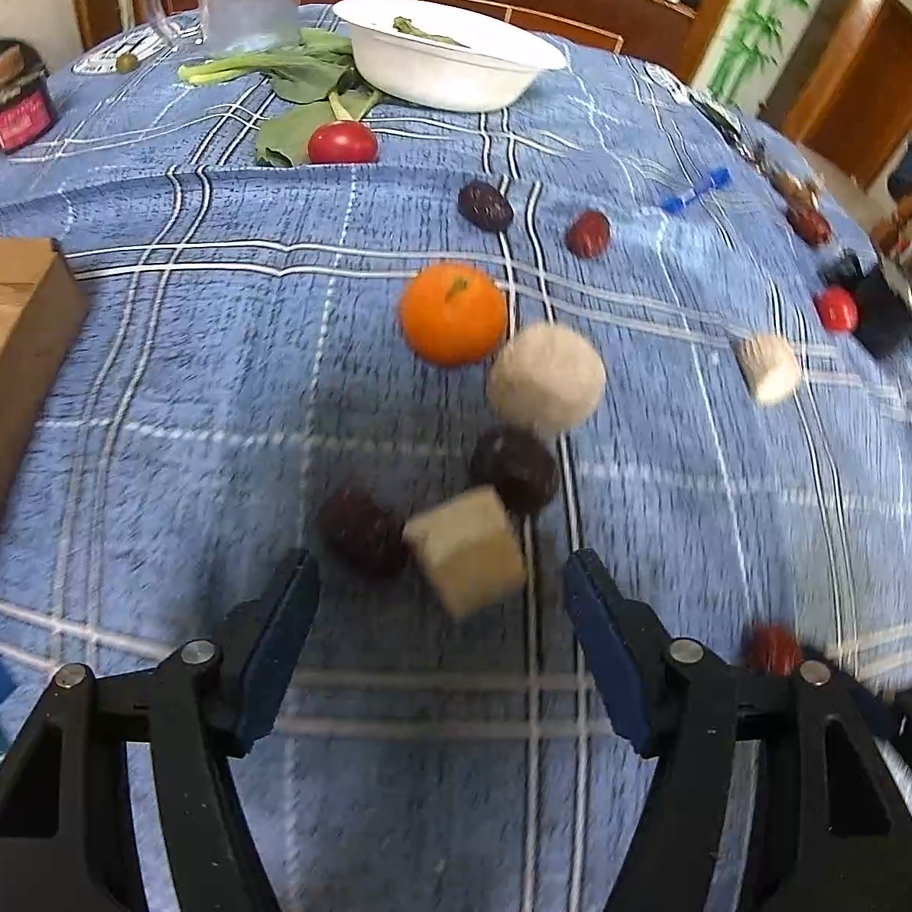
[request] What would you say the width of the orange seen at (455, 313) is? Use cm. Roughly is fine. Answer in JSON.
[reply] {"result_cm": 4}
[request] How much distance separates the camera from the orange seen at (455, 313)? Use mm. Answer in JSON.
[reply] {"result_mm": 141}
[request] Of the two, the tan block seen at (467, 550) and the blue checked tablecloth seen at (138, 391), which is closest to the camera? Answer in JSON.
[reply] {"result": "tan block"}
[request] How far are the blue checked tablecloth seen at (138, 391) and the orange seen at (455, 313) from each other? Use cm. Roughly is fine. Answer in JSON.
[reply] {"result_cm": 11}
